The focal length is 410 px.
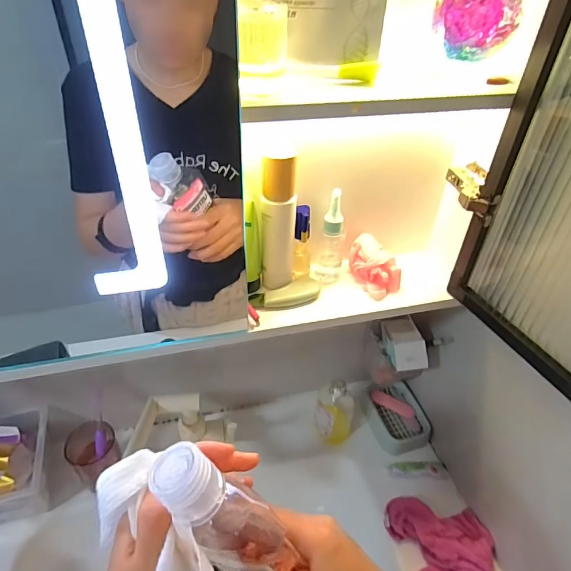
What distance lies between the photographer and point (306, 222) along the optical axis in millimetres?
481

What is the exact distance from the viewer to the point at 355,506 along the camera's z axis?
703 mm

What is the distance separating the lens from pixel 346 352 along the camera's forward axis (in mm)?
810

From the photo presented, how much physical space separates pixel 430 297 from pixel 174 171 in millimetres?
407

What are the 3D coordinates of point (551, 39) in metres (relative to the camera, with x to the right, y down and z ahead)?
(0.220, -0.204, 0.340)

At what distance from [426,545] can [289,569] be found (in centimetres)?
44.6

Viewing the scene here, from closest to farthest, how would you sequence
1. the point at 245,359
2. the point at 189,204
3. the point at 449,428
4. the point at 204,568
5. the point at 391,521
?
the point at 204,568
the point at 189,204
the point at 391,521
the point at 449,428
the point at 245,359

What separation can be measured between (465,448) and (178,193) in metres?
0.590

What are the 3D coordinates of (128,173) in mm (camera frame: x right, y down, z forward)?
(-125, -89, 326)

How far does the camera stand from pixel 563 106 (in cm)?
45.3

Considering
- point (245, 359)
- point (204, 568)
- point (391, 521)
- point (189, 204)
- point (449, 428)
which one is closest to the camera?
point (204, 568)

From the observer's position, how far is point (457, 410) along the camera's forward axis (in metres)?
0.677

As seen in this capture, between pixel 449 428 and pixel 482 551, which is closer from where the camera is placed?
pixel 482 551

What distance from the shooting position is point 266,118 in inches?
13.95

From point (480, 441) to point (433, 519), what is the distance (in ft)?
0.443

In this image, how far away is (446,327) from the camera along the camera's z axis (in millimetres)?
657

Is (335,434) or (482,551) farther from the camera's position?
(335,434)

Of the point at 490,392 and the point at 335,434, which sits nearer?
the point at 490,392

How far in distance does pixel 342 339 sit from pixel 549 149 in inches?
18.45

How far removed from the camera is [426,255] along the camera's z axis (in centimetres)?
61.4

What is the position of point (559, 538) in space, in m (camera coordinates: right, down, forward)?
(0.355, 0.328, 0.550)

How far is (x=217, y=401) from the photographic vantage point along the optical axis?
781 millimetres

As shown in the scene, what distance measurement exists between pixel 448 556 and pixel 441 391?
23.4cm
